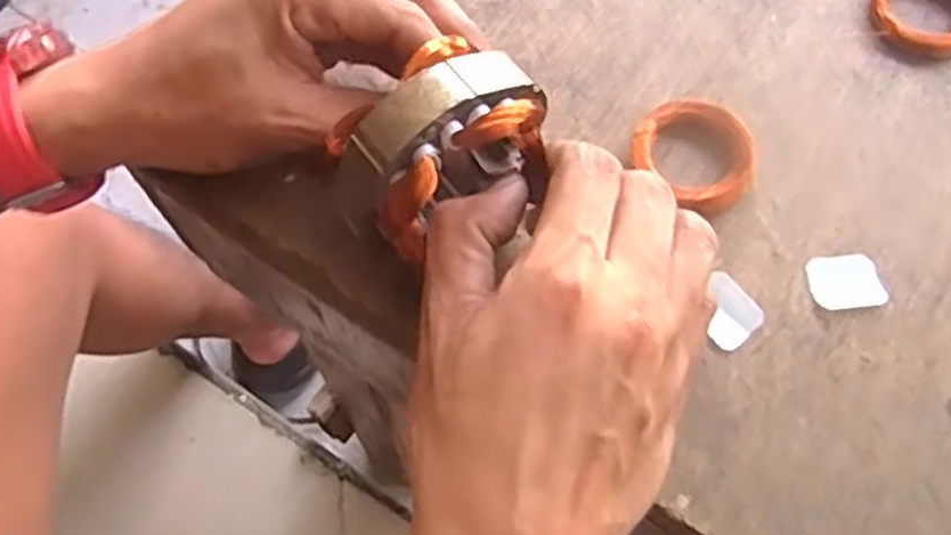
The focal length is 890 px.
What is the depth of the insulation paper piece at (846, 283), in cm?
31.7
